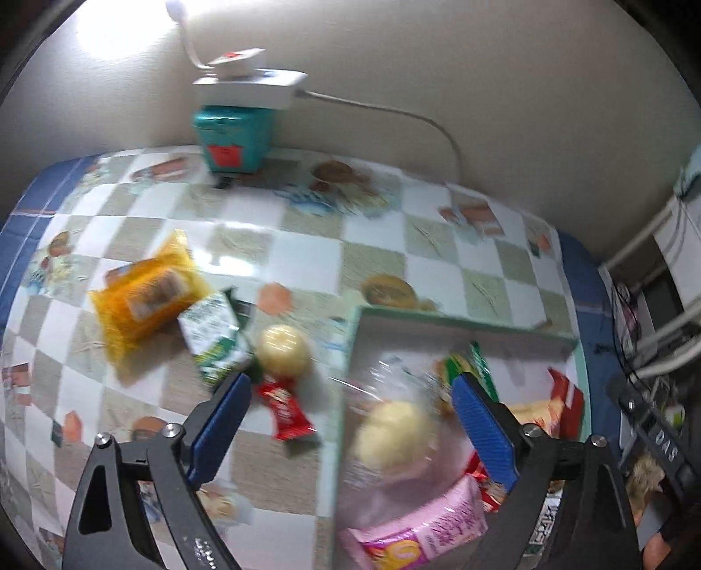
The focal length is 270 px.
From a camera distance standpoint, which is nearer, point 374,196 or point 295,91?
point 295,91

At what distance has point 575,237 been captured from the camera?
402mm

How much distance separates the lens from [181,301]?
180 mm

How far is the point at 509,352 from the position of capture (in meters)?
0.24

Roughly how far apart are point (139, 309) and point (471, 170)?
0.43 meters

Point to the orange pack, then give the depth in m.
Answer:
(144, 296), 0.161 m

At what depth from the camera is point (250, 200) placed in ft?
0.89

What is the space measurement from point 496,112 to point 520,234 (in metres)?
0.18

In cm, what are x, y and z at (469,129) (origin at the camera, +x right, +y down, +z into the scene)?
(15.8, -22.6, 27.5)

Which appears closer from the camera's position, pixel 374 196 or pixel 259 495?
pixel 259 495

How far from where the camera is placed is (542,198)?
34.6 centimetres

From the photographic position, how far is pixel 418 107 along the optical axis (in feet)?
0.85

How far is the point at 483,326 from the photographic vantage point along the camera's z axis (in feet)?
0.74

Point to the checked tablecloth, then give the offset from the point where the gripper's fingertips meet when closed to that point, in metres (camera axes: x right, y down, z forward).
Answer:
[306,246], offset (-0.041, -0.088, 0.125)

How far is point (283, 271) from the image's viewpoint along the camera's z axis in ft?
0.78

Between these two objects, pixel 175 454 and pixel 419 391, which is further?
pixel 419 391

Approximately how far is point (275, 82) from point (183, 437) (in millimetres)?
281

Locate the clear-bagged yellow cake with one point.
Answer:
[397, 436]

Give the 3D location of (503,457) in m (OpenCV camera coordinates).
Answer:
(0.048, 0.049, 0.064)

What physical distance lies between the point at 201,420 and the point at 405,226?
10.90 inches
